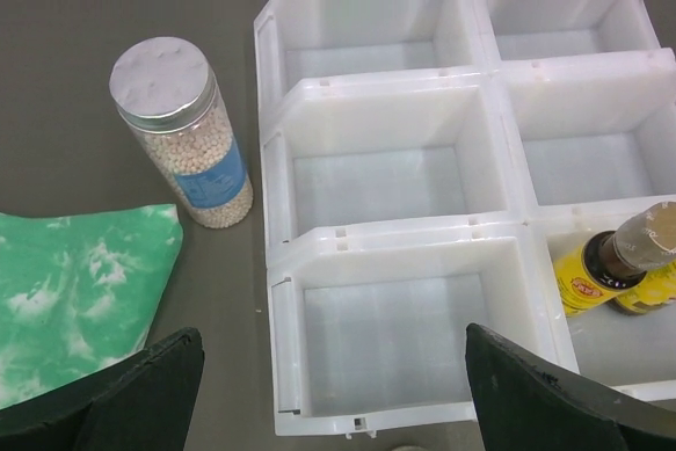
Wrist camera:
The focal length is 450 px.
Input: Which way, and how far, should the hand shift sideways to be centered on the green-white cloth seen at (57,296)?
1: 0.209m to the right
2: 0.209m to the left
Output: 2
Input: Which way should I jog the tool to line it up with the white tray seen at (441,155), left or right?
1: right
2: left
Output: 1
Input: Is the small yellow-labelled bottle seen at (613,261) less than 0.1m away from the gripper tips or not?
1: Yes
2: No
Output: 2
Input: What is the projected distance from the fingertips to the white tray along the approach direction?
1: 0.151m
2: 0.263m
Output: 2
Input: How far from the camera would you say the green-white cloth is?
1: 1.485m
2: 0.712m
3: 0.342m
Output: 3
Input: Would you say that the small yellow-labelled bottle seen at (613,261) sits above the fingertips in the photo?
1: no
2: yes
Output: 2
